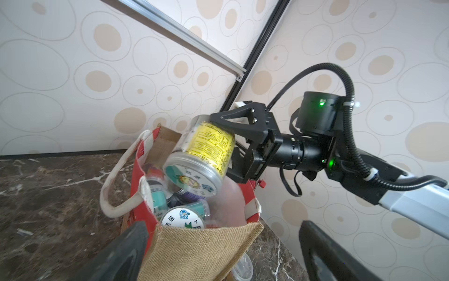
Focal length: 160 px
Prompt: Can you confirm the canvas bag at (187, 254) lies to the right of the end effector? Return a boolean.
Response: False

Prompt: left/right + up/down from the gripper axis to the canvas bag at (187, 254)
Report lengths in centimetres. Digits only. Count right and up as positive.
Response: -4.5, -12.9

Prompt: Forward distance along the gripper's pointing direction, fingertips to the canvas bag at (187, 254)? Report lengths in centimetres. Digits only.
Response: 5.8

